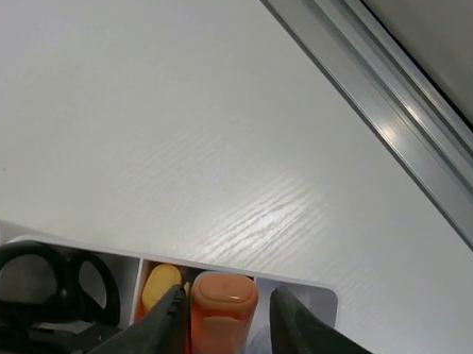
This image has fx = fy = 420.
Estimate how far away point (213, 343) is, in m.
0.144
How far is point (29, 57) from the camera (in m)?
0.299
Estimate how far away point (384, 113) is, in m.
0.308
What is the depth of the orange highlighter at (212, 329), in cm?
14.0
